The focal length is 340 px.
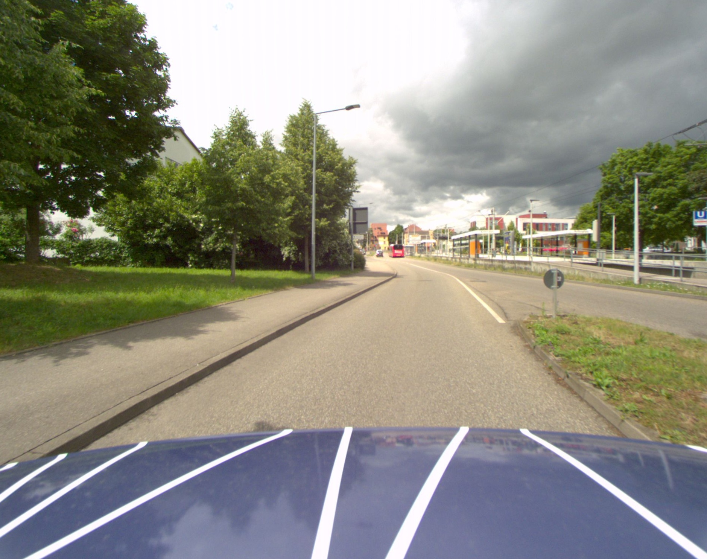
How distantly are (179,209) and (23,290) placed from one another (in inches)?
480

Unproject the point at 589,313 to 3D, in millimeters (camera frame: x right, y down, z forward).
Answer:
(5824, 815, 8644)

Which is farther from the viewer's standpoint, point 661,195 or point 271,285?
point 661,195

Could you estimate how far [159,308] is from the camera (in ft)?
27.1

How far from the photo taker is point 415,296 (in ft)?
41.1

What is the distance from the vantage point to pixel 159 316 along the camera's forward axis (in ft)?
24.6

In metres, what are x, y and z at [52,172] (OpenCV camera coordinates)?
(-10.26, -3.63, 11.25)

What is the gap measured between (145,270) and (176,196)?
7019mm

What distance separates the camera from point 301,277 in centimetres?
1804

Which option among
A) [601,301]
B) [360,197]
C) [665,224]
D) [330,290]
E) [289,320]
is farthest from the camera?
[665,224]

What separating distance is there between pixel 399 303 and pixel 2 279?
479 inches

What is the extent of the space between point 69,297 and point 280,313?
207 inches

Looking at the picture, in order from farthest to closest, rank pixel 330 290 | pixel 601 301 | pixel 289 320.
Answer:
1. pixel 330 290
2. pixel 601 301
3. pixel 289 320

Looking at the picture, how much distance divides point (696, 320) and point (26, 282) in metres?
17.9

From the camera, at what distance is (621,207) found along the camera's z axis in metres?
37.2

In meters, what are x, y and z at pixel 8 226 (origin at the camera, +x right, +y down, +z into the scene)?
(-17.79, -2.72, 17.23)

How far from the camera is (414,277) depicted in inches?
837

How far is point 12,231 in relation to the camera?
56.8 feet

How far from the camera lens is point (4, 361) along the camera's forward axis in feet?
15.4

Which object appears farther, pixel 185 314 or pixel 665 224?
pixel 665 224

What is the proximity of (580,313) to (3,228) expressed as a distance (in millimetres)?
25069

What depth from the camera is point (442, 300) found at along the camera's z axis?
11.1 metres

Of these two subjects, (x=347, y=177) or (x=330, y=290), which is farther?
(x=347, y=177)
